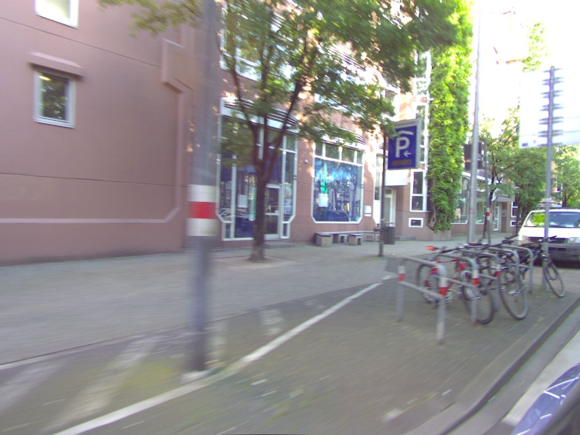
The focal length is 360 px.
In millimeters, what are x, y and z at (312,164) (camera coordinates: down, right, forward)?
(-2235, 979, 15768)

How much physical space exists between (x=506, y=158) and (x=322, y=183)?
1419 cm

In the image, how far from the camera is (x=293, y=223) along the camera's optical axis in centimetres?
1510

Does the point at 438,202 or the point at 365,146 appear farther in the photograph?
the point at 438,202

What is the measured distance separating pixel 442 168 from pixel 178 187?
15354 millimetres

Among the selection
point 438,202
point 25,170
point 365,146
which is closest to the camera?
point 25,170

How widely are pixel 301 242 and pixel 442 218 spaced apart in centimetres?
989

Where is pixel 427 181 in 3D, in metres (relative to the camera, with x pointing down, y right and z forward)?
(-1.92, 7.61, 20.47)

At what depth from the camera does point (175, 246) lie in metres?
11.2

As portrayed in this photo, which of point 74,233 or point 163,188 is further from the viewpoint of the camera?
point 163,188

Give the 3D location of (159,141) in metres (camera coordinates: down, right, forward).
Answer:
(-2.25, -4.03, 10.86)

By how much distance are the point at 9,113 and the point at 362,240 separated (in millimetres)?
14273

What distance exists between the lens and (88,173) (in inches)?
371

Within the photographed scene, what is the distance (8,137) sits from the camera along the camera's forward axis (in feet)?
26.7

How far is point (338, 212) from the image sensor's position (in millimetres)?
17565

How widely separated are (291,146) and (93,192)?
829 centimetres

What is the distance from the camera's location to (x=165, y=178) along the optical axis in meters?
11.0

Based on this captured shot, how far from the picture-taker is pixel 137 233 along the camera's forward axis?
33.9 ft

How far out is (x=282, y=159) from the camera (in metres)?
14.7

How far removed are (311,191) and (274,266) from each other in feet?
23.3

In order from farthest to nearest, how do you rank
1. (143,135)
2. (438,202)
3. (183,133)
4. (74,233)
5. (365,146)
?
1. (438,202)
2. (365,146)
3. (183,133)
4. (143,135)
5. (74,233)

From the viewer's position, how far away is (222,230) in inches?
492

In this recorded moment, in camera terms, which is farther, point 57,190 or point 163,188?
point 163,188
